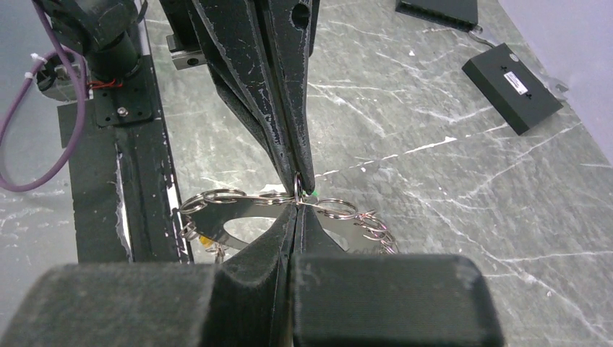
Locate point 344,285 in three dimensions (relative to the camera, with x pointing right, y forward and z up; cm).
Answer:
(0.3, 3.2, -1.2)

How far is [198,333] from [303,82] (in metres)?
0.12

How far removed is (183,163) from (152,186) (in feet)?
0.16

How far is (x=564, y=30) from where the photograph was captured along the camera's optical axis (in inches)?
22.73

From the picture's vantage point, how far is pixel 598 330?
1.422 ft

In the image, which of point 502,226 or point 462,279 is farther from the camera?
point 502,226

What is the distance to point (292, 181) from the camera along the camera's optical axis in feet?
0.49

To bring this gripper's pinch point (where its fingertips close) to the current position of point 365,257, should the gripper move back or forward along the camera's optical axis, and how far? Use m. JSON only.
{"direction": "back", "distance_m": 0.115}

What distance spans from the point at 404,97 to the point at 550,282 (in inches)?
13.80

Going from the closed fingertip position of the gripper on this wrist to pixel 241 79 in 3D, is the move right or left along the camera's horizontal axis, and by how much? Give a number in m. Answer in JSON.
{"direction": "left", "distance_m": 0.022}

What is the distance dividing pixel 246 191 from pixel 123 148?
172mm

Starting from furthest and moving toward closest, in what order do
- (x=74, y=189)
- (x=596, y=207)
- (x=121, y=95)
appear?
(x=596, y=207) → (x=121, y=95) → (x=74, y=189)

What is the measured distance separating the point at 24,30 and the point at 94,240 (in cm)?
34.5

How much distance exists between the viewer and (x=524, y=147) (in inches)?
20.95

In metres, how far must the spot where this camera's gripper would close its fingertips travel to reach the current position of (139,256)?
0.31

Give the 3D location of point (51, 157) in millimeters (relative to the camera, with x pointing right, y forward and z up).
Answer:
(-332, 395, 19)

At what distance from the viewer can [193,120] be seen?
1.481 ft

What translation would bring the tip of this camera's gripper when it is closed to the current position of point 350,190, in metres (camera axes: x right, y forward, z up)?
(0.060, 0.300, -0.008)

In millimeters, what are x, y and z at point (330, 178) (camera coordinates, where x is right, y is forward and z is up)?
(27, 452, -9)

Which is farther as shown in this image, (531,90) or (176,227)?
(531,90)

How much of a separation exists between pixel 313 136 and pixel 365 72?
0.525 feet

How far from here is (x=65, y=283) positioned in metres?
0.03

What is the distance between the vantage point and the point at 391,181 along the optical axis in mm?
466

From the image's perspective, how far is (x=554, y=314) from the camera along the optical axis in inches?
16.96

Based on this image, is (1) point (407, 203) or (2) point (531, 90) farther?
(2) point (531, 90)

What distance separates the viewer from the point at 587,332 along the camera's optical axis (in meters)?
0.43

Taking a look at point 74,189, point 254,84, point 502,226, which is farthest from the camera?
point 502,226
